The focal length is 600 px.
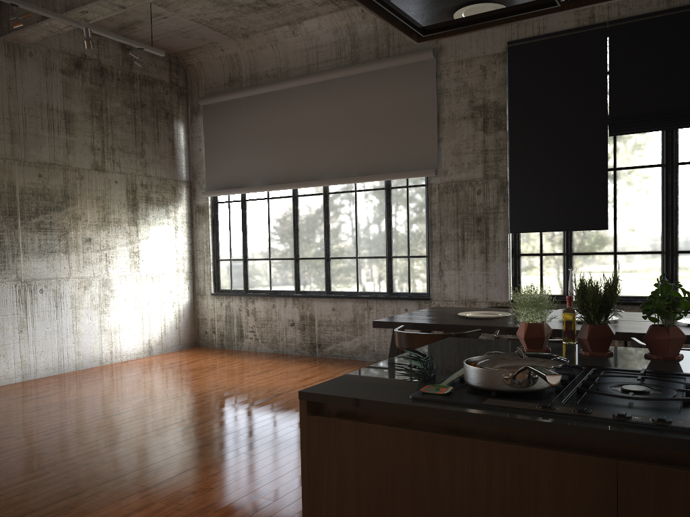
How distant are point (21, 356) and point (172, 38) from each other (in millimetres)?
5508

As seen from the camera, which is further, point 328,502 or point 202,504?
point 202,504

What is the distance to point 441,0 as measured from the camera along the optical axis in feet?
6.63

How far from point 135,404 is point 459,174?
5.15 meters

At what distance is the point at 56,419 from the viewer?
6.25 meters

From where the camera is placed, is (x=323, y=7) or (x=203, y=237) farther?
(x=203, y=237)

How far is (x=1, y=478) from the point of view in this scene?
4588 mm

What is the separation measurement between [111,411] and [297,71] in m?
5.99

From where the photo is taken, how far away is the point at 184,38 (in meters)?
9.81

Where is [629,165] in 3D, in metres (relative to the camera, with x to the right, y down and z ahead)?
(3.47, -1.36, 7.28)

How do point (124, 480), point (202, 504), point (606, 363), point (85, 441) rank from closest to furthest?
point (606, 363) → point (202, 504) → point (124, 480) → point (85, 441)

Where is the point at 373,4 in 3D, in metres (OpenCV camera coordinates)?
(0.10, -0.95, 2.07)

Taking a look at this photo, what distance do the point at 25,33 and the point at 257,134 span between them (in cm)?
360

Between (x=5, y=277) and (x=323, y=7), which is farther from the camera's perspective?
(x=323, y=7)

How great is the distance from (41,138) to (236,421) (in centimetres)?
531

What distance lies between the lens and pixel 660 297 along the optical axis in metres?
2.19

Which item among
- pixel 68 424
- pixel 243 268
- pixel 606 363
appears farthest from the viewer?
pixel 243 268

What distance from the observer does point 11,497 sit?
4.22m

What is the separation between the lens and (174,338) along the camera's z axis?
418 inches

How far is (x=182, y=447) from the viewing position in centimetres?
525

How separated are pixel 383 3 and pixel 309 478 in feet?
5.15

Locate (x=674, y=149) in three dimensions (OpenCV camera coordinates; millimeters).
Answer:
(3867, -1510, 7003)

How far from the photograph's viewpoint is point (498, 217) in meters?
8.04
